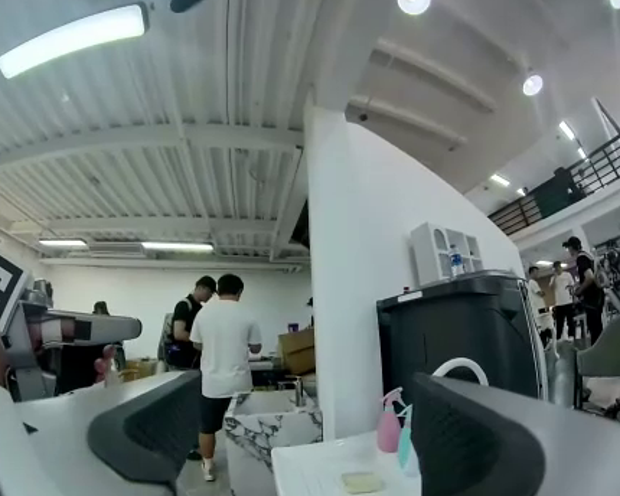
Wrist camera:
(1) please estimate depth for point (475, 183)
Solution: 5.74 m.
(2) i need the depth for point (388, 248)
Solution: 2.23 m.
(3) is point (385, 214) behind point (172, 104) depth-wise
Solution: Yes.
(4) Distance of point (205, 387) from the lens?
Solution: 1.27 m.
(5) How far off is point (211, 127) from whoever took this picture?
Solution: 1.69 m.
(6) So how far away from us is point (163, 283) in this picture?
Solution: 3.77 m.
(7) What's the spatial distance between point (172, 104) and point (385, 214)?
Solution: 2.24 m.
